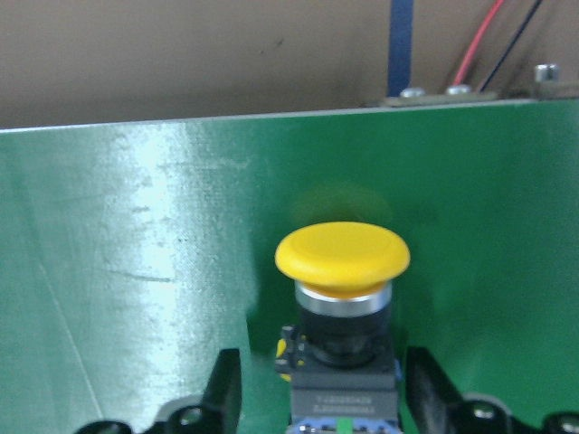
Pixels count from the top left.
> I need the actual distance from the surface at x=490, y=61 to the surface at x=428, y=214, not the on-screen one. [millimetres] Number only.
96
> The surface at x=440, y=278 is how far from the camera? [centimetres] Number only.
14.8
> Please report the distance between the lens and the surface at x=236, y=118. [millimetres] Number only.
139
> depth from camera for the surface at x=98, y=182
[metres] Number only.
0.151
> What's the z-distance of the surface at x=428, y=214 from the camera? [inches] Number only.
5.6
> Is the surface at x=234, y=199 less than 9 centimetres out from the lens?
No
